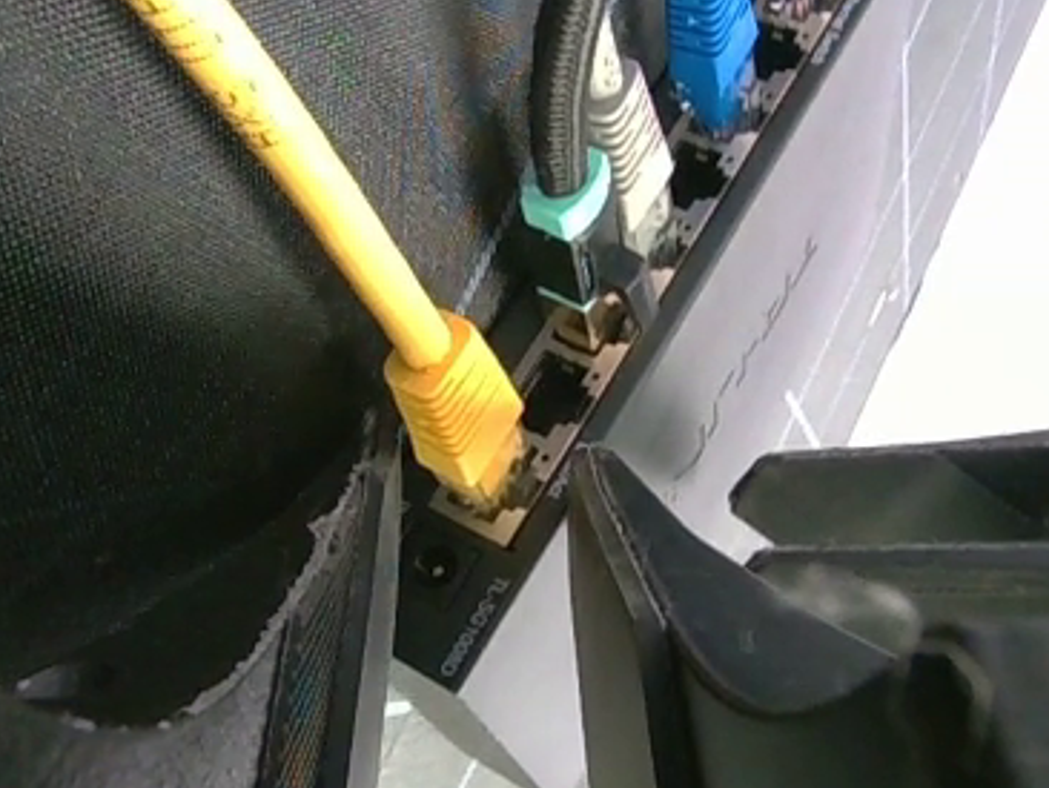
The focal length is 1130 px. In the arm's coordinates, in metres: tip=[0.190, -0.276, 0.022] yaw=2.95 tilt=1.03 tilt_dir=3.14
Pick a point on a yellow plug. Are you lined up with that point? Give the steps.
Yellow plug: pixel (462, 411)
Going straight down, the gripper lands at: (476, 476)
Gap right in the image ≈ -0.004 m
Gap up in the image ≈ 0.016 m
Image right, in the arm's axes = (cos(yaw), sin(yaw)) = (cos(2.95), sin(2.95)) = (-0.982, 0.190)
Image up, in the arm's axes = (-sin(yaw), cos(yaw)) = (-0.190, -0.982)
Move = gap right × image right + gap up × image up = -0.004 × (-0.982, 0.190) + 0.016 × (-0.190, -0.982) = (0.001, -0.016) m
Target = tip + move = (0.190, -0.276) + (0.001, -0.016) = (0.191, -0.292) m
Distance to move = √(0.001² + (-0.016)²) = 0.016 m
Lined up (within 0.02 m)? 0.016 < 0.02, so yes
